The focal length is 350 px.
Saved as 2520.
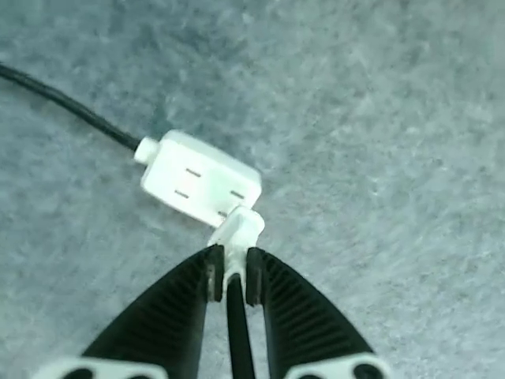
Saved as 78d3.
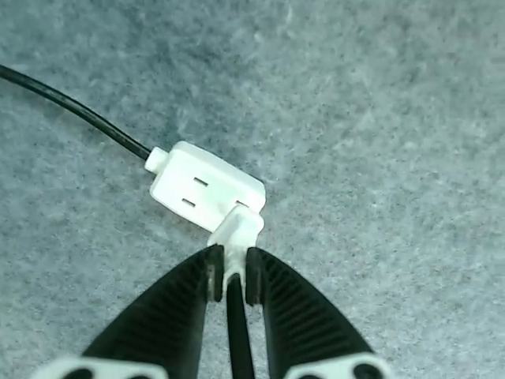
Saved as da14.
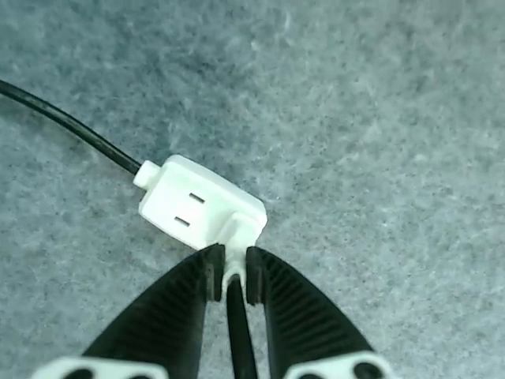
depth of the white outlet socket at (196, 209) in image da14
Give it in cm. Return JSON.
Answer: {"estimate_cm": 12.4}
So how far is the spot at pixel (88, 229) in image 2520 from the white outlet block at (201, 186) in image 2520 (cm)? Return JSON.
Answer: {"estimate_cm": 7.5}
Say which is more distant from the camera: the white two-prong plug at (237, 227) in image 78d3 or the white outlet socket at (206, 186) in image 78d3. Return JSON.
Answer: {"estimate": "white outlet socket"}
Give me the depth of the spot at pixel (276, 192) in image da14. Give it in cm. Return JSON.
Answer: {"estimate_cm": 13.1}
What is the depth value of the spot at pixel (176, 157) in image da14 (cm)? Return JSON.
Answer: {"estimate_cm": 12.2}
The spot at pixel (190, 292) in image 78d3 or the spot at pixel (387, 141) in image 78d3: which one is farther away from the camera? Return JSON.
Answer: {"estimate": "spot at pixel (387, 141) in image 78d3"}
